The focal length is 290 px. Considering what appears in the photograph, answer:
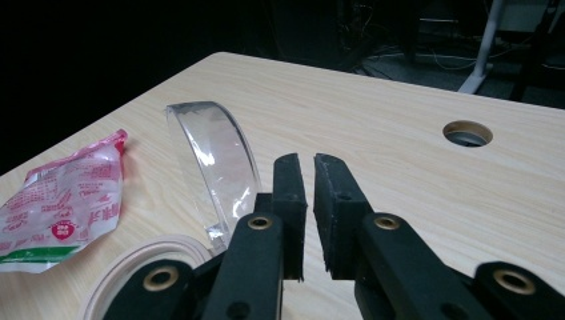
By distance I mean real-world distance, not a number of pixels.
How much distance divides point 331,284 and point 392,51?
73.58 inches

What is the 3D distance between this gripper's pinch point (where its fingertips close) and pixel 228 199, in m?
0.035

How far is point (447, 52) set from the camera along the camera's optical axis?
5.513ft

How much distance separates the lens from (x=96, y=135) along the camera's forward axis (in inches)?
19.46

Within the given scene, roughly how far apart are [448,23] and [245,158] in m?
2.171

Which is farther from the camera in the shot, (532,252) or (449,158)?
(449,158)

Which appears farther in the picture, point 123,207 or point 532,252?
point 123,207

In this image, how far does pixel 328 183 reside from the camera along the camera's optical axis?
8.6cm

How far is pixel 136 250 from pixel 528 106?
1.449 feet

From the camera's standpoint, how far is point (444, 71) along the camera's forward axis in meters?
1.540

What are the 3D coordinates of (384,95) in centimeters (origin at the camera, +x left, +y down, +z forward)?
(-14.9, -9.4, 42.1)

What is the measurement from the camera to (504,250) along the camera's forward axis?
0.230m

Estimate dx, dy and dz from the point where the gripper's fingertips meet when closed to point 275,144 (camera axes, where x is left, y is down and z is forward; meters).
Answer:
(0.018, -0.026, 0.270)

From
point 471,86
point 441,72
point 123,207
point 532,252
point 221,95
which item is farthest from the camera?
point 441,72

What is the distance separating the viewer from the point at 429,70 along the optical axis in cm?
157.4

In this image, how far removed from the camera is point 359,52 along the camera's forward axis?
5.594 feet

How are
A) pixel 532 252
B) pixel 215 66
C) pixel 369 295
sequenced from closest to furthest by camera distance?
pixel 369 295 < pixel 532 252 < pixel 215 66

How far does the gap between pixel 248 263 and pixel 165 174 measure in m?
0.354

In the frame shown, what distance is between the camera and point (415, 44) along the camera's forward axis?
145.0 centimetres

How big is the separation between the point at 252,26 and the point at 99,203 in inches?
56.46

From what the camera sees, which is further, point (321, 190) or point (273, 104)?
point (273, 104)

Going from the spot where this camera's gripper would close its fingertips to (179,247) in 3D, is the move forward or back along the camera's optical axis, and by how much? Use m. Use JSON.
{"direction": "forward", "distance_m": 0.066}

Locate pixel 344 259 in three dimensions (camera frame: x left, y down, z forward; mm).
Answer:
(-17, 28, 80)

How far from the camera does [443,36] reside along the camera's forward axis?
1.830m

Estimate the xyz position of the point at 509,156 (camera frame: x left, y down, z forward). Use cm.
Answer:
(-23.5, -0.3, 29.7)

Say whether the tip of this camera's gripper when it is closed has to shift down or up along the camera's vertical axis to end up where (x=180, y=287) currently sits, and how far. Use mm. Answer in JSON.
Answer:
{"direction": "down", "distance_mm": 17}

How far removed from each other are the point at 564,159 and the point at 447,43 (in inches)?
70.54
